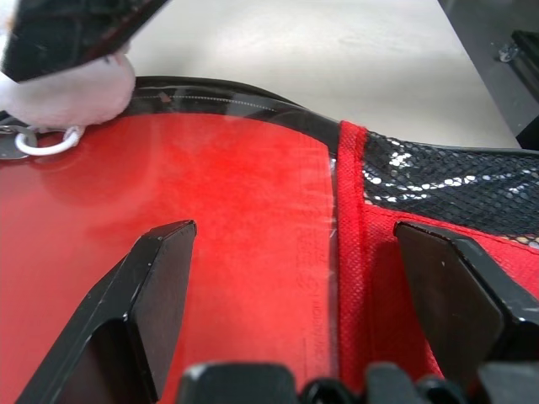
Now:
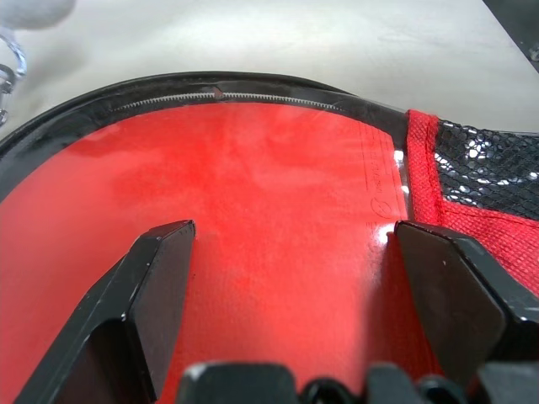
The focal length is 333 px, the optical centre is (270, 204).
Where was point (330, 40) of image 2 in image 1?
[289, 46]
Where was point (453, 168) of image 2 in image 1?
[377, 176]
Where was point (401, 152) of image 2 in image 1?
[333, 160]
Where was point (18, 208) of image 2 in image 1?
out of view
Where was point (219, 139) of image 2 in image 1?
[169, 144]
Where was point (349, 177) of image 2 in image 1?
[286, 182]
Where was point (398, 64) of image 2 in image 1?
[351, 71]
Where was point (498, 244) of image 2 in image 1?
hidden
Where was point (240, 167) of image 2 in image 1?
[186, 172]
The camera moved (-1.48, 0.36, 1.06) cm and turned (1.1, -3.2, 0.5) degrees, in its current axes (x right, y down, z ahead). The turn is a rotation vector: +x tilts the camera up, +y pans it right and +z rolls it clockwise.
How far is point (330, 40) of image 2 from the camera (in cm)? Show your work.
Match in image 1: (289, 46)
Lens distortion: small
Without the rotation = (289, 46) rotated by (-1.1, 3.2, -0.5) degrees = (306, 53)
Parallax in x = 306 - 330 = -24 px
Pixels from centre = 306 - 270 = 36 px
Depth = (focal length × move right - pixels from centre × move ahead) / parallax = (333 × (-1.48) - 36 × 1.06) / (-24) = (-492.84 - 38.16) / (-24) = -531 / (-24) = 22.1 cm
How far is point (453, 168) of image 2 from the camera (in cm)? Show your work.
Match in image 1: (377, 176)
Lens distortion: small
Without the rotation = (377, 176) rotated by (-1.1, 3.2, -0.5) degrees = (398, 181)
Parallax in x = 398 - 453 = -55 px
Pixels from centre = 398 - 270 = 128 px
Depth = (focal length × move right - pixels from centre × move ahead) / parallax = (333 × (-1.48) - 128 × 1.06) / (-55) = (-492.84 - 135.68) / (-55) = -628.52 / (-55) = 11.4 cm
